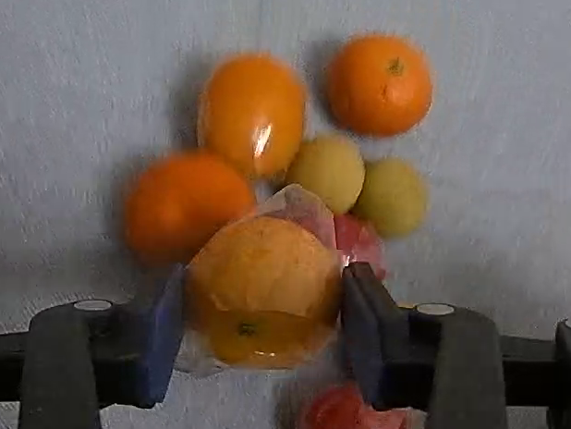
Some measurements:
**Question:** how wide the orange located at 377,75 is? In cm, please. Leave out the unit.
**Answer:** 3.7

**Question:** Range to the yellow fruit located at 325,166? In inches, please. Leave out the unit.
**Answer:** 8.3

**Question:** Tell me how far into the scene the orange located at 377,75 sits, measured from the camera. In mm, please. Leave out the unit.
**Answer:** 232

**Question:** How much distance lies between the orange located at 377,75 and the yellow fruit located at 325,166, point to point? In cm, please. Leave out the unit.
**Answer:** 4.1

